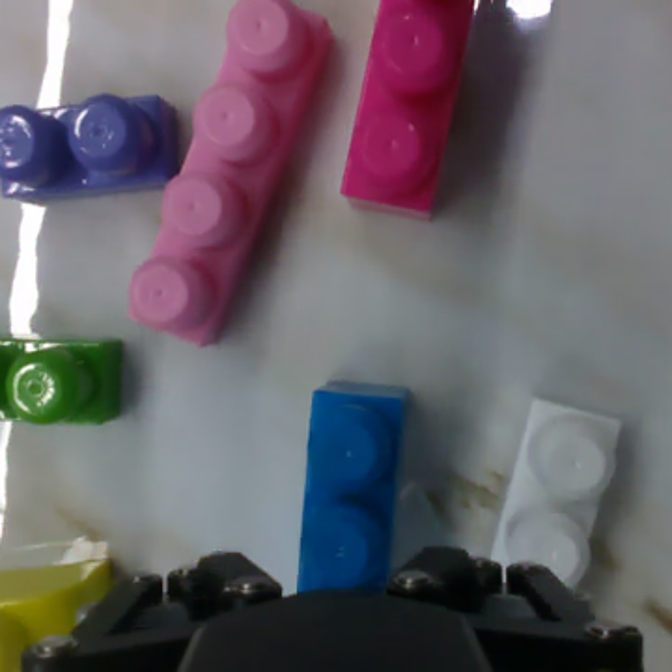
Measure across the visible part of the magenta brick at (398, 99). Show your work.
Actual size ~ 3.1 cm
Edges: (362, 92), (452, 111)
Apparent size = sqrt((452 - 362)**2 + (111 - 92)**2) = 92 px
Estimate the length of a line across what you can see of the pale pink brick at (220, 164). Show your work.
Actual size ~ 3.5 cm
Edges: (187, 152), (277, 186)
Apparent size = sqrt((277 - 187)**2 + (186 - 152)**2) = 96 px
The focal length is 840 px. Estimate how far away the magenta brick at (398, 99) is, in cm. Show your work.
Depth = focal length * actual size / apparent size = 840 * 3.1 / 92 = 28.3 cm
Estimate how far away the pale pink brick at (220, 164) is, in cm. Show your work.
Depth = focal length * actual size / apparent size = 840 * 3.5 / 96 = 30.6 cm
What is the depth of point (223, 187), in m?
0.289
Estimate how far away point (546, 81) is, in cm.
31.3
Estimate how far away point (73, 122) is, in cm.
29.2
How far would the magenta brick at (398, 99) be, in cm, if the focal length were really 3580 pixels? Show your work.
Depth = focal length * actual size / apparent size = 3580 * 3.1 / 92 = 120.6 cm
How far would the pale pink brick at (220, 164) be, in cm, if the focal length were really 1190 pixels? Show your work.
Depth = focal length * actual size / apparent size = 1190 * 3.5 / 96 = 43.4 cm
